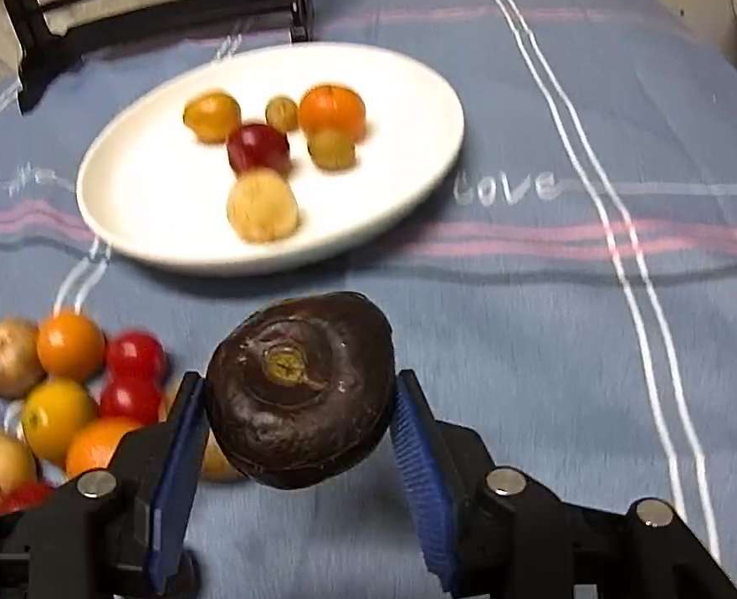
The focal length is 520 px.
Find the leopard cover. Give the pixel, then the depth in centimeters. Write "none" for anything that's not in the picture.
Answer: none
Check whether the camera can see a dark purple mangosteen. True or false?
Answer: True.
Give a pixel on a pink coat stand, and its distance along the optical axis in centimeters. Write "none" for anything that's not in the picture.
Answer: none
